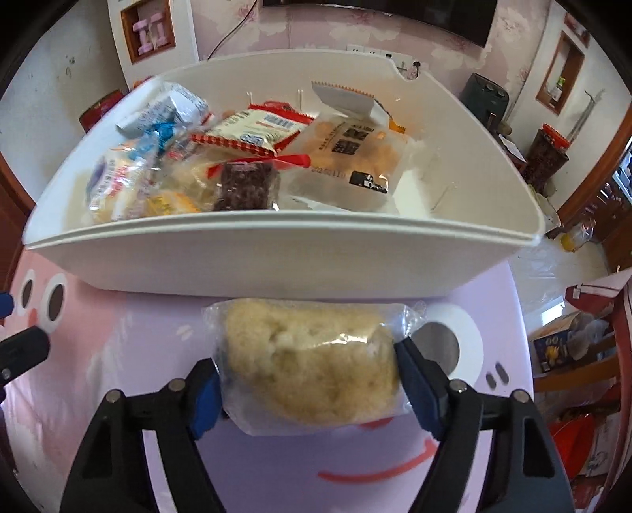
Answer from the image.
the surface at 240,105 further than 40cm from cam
No
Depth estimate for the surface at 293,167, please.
Roughly 13.6cm
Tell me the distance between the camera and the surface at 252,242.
Roughly 7.7cm
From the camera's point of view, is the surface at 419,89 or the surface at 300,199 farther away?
The surface at 419,89
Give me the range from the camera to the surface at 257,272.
Roughly 10.3cm
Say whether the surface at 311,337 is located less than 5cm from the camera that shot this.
No
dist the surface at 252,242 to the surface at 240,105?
Roughly 24.6cm
